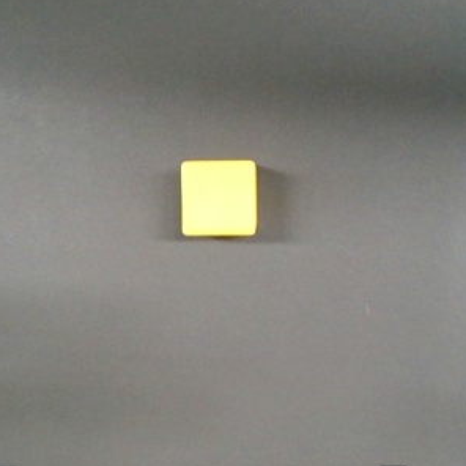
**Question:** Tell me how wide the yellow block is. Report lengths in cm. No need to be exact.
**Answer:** ~5cm

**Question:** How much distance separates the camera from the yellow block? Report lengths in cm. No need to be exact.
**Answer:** ~42cm

